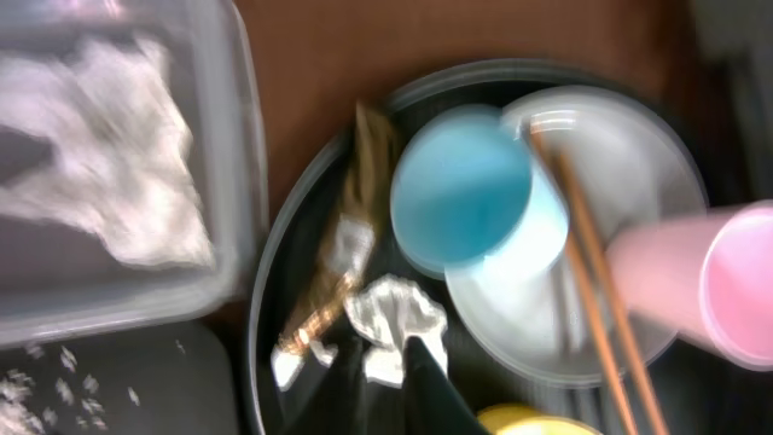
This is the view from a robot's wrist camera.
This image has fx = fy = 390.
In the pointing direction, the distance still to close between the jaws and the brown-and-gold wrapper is 13.3 centimeters.
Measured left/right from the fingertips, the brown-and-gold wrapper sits 1.6 centimeters to the left.
